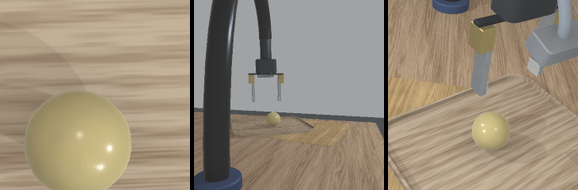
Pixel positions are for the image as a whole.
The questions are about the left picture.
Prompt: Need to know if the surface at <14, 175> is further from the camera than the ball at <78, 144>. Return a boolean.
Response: true

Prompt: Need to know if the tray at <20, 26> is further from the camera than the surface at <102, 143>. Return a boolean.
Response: true

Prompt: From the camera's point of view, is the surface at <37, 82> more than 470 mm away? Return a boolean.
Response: false

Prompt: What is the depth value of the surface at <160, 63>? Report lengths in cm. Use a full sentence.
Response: The range from the camera to the surface at <160, 63> is 20.2 cm.

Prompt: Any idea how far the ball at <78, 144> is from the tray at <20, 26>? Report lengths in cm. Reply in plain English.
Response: Straight-line distance, the ball at <78, 144> to the tray at <20, 26>: 7.9 cm.

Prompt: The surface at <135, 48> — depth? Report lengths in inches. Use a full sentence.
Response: The camera sees the surface at <135, 48> at a depth of 7.8 in.

